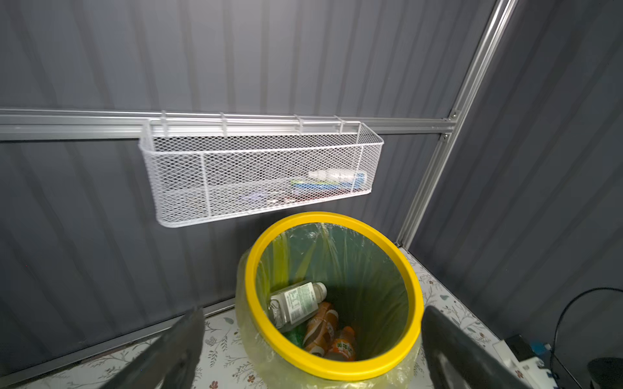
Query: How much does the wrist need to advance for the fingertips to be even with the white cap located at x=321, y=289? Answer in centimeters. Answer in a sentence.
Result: Along the gripper's pointing direction, the white cap located at x=321, y=289 lies ahead of the fingertips by 29.6 cm.
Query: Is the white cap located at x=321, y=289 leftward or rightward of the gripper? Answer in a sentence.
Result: With the gripper as reference, the white cap located at x=321, y=289 sits to the right.
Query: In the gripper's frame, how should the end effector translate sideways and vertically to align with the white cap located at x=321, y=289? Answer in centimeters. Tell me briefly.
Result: Move 2.6 cm to the right and 32.0 cm down.
